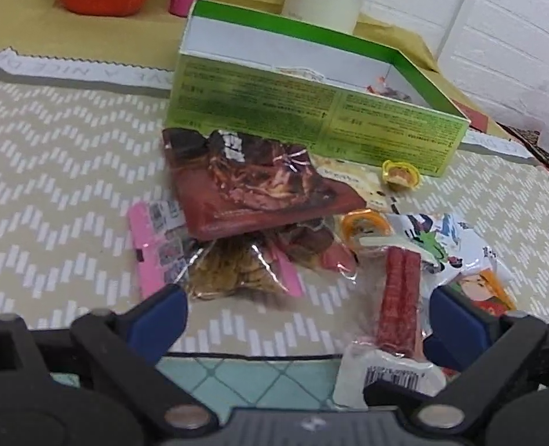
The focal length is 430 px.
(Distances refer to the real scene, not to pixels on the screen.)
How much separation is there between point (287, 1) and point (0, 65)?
1.604 ft

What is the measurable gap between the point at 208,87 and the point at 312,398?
0.801 ft

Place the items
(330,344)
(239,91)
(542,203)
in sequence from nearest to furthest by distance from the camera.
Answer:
(330,344) < (239,91) < (542,203)

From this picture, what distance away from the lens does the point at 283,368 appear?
212 millimetres

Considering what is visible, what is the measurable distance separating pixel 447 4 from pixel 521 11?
0.699 ft

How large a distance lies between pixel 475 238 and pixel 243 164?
17.9cm

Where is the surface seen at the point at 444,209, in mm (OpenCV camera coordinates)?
(156, -11, 376)

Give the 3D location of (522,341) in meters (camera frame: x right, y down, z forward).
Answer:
(0.052, 0.027, 0.079)

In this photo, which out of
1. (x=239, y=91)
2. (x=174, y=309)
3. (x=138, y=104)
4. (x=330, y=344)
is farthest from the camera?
(x=138, y=104)

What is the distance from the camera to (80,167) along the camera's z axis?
0.932 ft

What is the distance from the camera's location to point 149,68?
0.44 metres

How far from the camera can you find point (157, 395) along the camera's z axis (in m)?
0.07

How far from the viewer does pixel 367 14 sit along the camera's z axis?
772 mm

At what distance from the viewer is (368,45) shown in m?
0.53

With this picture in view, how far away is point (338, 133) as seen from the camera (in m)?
0.37

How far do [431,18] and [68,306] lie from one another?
0.87 meters

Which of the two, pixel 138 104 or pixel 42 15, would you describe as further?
pixel 42 15

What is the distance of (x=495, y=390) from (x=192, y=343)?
0.17 meters

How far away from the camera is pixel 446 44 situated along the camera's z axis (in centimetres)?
83.1

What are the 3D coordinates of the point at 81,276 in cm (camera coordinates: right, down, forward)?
(-10.6, 3.1, 21.8)

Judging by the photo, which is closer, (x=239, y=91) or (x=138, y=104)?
(x=239, y=91)

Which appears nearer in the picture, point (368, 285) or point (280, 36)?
point (368, 285)

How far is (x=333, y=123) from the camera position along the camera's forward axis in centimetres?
36.6
